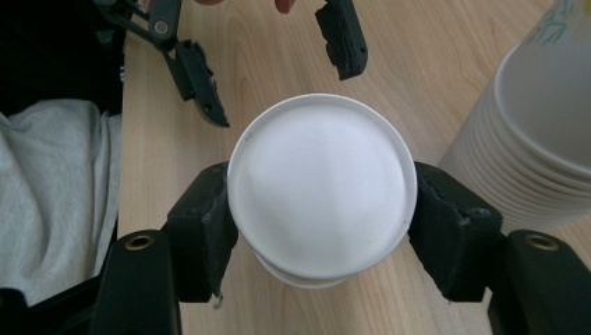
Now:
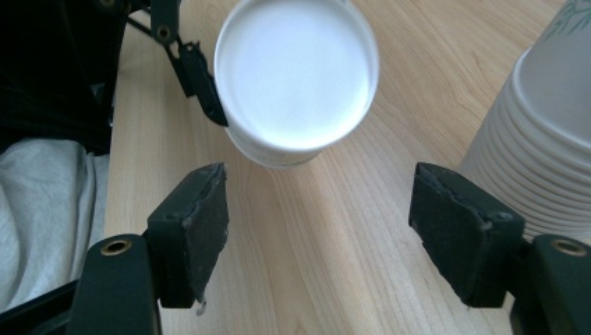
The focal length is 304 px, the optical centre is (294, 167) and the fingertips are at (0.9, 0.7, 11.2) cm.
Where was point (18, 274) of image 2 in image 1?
[45, 233]
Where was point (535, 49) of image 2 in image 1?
[518, 51]
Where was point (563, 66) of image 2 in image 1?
[534, 77]
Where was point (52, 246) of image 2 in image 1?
[73, 209]
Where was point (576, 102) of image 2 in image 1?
[539, 114]
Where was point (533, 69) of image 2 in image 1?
[512, 72]
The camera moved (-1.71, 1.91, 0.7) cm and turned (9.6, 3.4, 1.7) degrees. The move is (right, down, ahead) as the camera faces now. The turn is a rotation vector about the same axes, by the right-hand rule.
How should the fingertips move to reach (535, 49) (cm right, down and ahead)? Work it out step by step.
Same point in image 1: (518, 51)
Lens distortion: small
Corrected for the turn = (518, 51) rotated by (-9.6, -3.4, -1.7) degrees = (479, 104)
Disparity in x = 479 - 535 = -56 px
Pixels from centre = 479 - 294 = 185 px
Depth = (focal length * move right - pixels from centre * move ahead) / disparity = (304 * (-1.71) - 185 * 0.7) / (-56) = (-519.84 - 129.5) / (-56) = -649.34 / (-56) = 11.6 cm
Right of the camera = (x - centre x) * depth / focal length = (535 - 294) * 11.6 / 304 = 9.2 cm
Down from the camera = (y - centre y) * depth / focal length = (49 - 167) * 11.6 / 304 = -4.5 cm
From the fingertips = (right, down, depth) - fingertips = (9.2, -4.5, 11.6) - (0.9, 0.7, 11.2) = (8.3, -5.2, 0.4) cm
Between the fingers? no
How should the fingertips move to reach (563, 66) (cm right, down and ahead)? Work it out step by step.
Same point in image 1: (534, 77)
Lens distortion: small
Corrected for the turn = (534, 77) rotated by (-9.6, -3.4, -1.7) degrees = (497, 127)
Disparity in x = 497 - 563 = -66 px
Pixels from centre = 497 - 294 = 203 px
Depth = (focal length * move right - pixels from centre * move ahead) / disparity = (304 * (-1.71) - 203 * 0.7) / (-66) = (-519.84 - 142.1) / (-66) = -661.94 / (-66) = 10.0 cm
Right of the camera = (x - centre x) * depth / focal length = (563 - 294) * 10.0 / 304 = 8.8 cm
Down from the camera = (y - centre y) * depth / focal length = (66 - 167) * 10.0 / 304 = -3.3 cm
From the fingertips = (right, down, depth) - fingertips = (8.8, -3.3, 10.0) - (0.9, 0.7, 11.2) = (7.9, -4.0, -1.2) cm
Between the fingers? no
